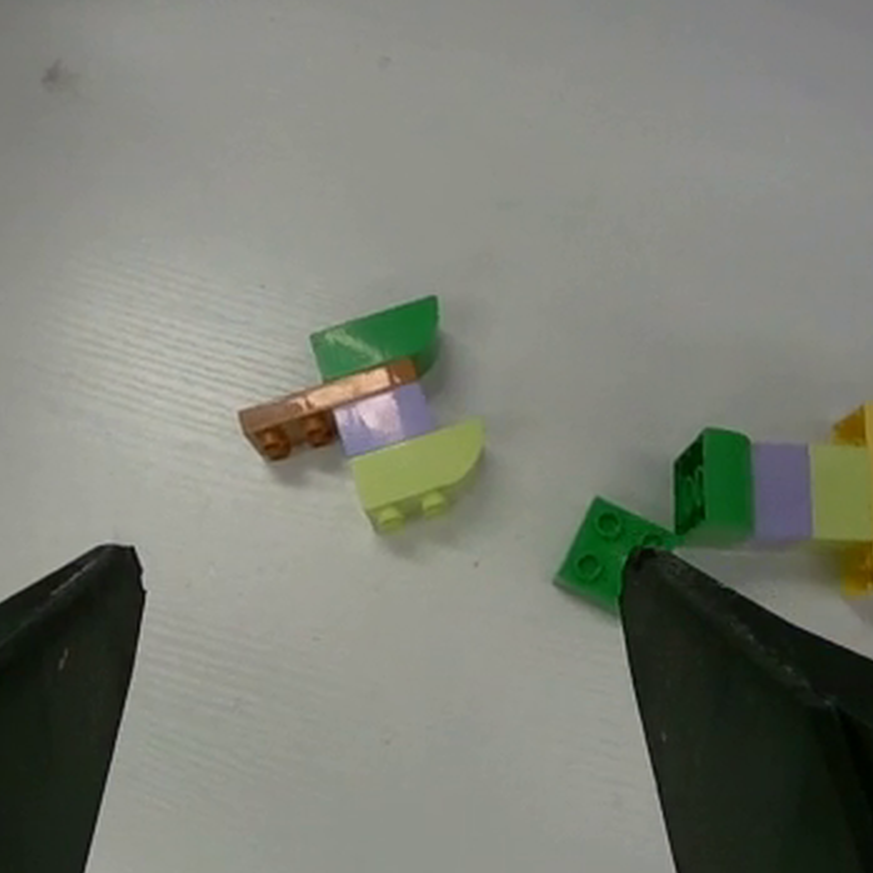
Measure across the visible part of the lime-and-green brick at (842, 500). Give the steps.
True size ≈ 3.1 cm
Opposite edges: (840, 447), (844, 542)
Size in pixels = √((844 − 840)² + (542 − 447)²) = 95 px
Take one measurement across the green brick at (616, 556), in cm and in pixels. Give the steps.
True size ≈ 3.2 cm
Opposite edges: (595, 601), (637, 516)
Size in pixels = √((637 − 595)² + (601 − 516)²) = 95 px
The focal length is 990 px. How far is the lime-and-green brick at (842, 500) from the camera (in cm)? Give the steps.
Distance from the camera = focal length × true size / size in pixels = 990 × 3.1 / 95 = 32.3 cm
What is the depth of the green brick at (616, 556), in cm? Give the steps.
Distance from the camera = focal length × true size / size in pixels = 990 × 3.2 / 95 = 33.3 cm
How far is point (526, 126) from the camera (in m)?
0.396
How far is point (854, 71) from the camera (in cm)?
39.1
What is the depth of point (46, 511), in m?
0.371
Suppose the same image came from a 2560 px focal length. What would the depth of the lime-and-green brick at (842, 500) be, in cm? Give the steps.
Distance from the camera = focal length × true size / size in pixels = 2560 × 3.1 / 95 = 83.5 cm
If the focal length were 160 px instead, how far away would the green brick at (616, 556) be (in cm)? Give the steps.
Distance from the camera = focal length × true size / size in pixels = 160 × 3.2 / 95 = 5.4 cm
